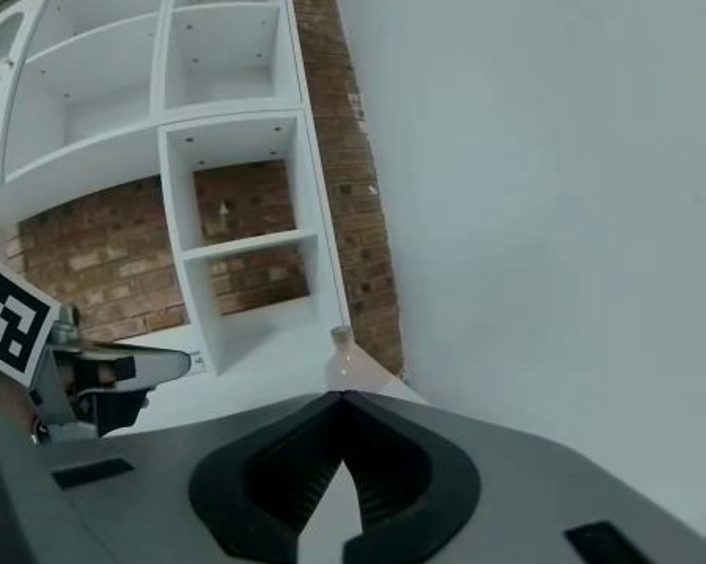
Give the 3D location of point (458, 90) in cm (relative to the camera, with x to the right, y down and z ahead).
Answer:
(22.7, -40.8, 39.6)

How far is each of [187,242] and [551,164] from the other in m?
0.672

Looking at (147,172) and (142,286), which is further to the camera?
(142,286)

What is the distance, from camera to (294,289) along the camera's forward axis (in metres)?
0.746

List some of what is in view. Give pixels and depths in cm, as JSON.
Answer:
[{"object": "bottle", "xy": [341, 360], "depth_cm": 32.0}]

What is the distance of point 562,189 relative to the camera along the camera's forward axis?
11.47 inches

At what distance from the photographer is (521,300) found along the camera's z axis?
0.416 m

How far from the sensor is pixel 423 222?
0.634 m

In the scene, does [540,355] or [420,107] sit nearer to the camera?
[540,355]

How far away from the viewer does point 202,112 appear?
13.28 inches

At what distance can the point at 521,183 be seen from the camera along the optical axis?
35.4 cm

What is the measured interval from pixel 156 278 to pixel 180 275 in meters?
0.341

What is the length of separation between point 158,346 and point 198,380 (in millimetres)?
266

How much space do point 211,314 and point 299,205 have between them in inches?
13.08

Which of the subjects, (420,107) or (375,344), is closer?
(420,107)

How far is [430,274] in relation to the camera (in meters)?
0.666

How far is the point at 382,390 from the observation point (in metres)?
0.335

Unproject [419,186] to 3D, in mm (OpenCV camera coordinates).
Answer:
(181, -262, 608)
